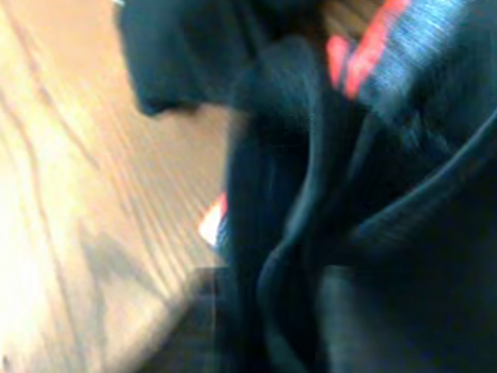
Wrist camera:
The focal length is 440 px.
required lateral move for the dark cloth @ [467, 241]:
right
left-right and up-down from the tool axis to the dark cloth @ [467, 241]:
right 71 millimeters and down 28 millimeters
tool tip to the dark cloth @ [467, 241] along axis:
57 millimeters
